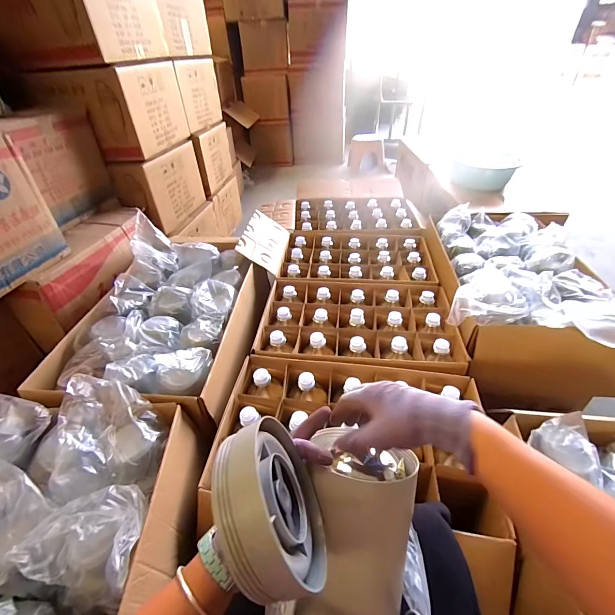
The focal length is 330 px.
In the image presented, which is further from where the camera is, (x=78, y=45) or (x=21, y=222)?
(x=78, y=45)

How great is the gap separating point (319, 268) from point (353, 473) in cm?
93.0

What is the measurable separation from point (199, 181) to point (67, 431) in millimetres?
1446

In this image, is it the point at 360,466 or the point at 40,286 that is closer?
the point at 360,466

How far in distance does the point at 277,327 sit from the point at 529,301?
0.75m

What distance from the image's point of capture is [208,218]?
1864 millimetres

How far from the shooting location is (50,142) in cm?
109.8

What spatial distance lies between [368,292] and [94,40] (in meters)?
1.27

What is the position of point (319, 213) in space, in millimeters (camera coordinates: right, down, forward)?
(61, -473, 1676)

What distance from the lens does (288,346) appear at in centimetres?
99.6

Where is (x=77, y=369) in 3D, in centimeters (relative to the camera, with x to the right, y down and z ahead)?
(-57.7, 15.7, 84.2)

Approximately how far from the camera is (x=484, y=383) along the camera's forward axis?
1239mm

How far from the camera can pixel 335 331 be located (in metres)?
1.01

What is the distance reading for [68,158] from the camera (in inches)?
45.94

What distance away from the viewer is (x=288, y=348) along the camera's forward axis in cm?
99.5

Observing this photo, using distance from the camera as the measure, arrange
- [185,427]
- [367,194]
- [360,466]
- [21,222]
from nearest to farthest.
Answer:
[360,466] < [185,427] < [21,222] < [367,194]

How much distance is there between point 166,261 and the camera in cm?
118.9

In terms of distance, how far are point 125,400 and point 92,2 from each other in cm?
129.2

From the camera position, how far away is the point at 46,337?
1.03 metres

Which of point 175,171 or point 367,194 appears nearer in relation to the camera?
point 175,171

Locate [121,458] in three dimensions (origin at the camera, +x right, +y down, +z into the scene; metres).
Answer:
(-0.349, 0.285, 0.630)

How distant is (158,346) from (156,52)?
1.30m

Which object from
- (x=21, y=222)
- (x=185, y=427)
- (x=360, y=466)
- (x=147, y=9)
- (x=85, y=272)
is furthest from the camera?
(x=147, y=9)
